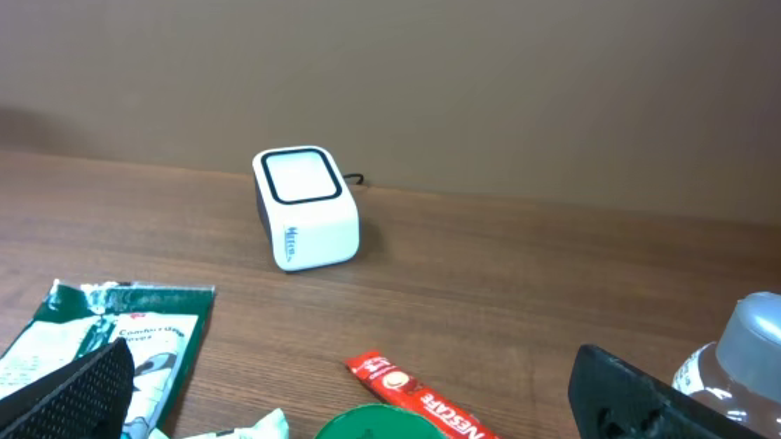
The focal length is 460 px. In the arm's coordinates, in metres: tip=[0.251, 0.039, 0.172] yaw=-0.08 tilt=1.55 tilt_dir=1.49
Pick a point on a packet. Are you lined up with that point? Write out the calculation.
Packet: pixel (398, 389)
Where the gripper would land if lowered straight down: below the picture
Error right in the picture ≈ 0.035 m
Error up in the picture ≈ 0.147 m
Picture right, in the arm's axes = (cos(yaw), sin(yaw)) = (cos(-0.08), sin(-0.08)) = (0.997, -0.080)
Picture up, in the arm's axes = (-sin(yaw), cos(yaw)) = (0.080, 0.997)
Move = error right × picture right + error up × picture up = 0.035 × (0.997, -0.080) + 0.147 × (0.080, 0.997) = (0.047, 0.144) m
Goal = tip + move = (0.251, 0.039) + (0.047, 0.144) = (0.298, 0.183) m
Distance to move = √(0.047² + 0.144²) = 0.151 m
Lined up (within 0.02 m)? 0.151 ≥ 0.02, so no
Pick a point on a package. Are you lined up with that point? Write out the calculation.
Package: pixel (149, 313)
Where the gripper would land if lowered straight down: below the picture
Error right in the picture ≈ -0.164 m
Error up in the picture ≈ 0.227 m
Picture right, in the arm's axes = (cos(yaw), sin(yaw)) = (cos(-0.08), sin(-0.08)) = (0.997, -0.080)
Picture up, in the arm's axes = (-sin(yaw), cos(yaw)) = (0.080, 0.997)
Move = error right × picture right + error up × picture up = -0.164 × (0.997, -0.080) + 0.227 × (0.080, 0.997) = (-0.145, 0.239) m
Goal = tip + move = (0.251, 0.039) + (-0.145, 0.239) = (0.106, 0.278) m
Distance to move = √((-0.145)² + 0.239²) = 0.280 m
Lined up (within 0.02 m)? 0.280 ≥ 0.02, so no
